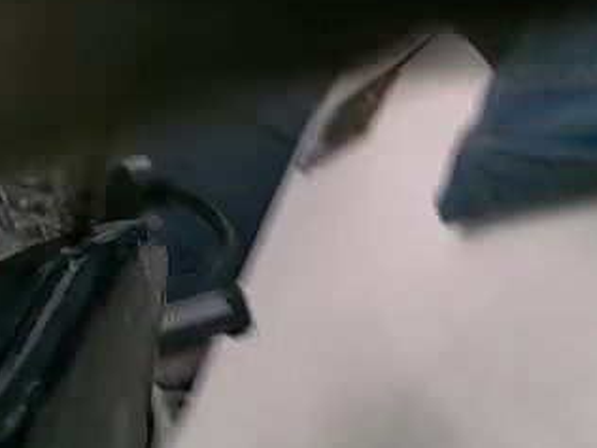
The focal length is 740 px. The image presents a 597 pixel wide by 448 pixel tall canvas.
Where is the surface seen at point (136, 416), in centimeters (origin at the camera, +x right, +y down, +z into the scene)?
(-1.9, 2.2, 8.8)

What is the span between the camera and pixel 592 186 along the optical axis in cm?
28.6

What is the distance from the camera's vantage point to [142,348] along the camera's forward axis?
92 mm

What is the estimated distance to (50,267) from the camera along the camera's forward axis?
80mm

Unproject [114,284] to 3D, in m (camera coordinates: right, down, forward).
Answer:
(-0.019, 0.006, 0.081)

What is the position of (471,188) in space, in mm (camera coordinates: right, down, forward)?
(87, -18, 366)

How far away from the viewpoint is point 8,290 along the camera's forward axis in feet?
0.250

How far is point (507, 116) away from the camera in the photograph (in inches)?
13.66

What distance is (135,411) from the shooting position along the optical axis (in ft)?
0.287

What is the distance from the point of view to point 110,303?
8.0 cm

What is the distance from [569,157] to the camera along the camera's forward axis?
11.40 inches

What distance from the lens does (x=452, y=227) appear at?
1.321 feet
